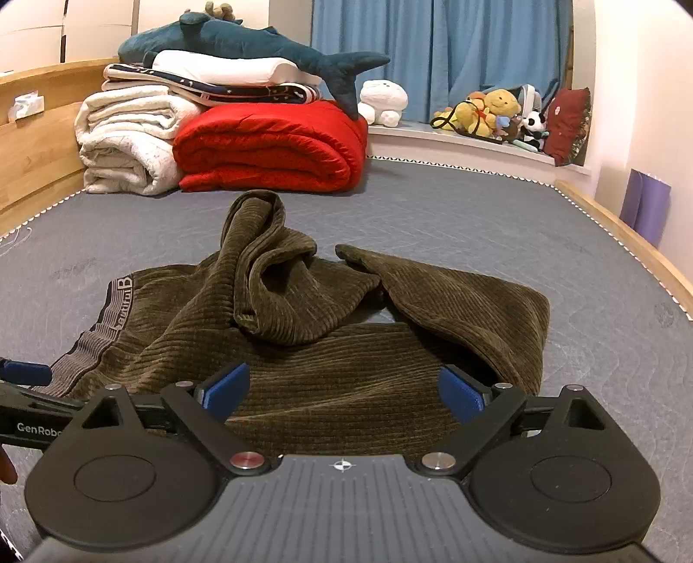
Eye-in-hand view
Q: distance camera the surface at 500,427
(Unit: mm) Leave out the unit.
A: 67
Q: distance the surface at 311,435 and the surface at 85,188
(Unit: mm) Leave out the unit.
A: 1236
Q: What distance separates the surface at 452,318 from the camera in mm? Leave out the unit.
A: 329
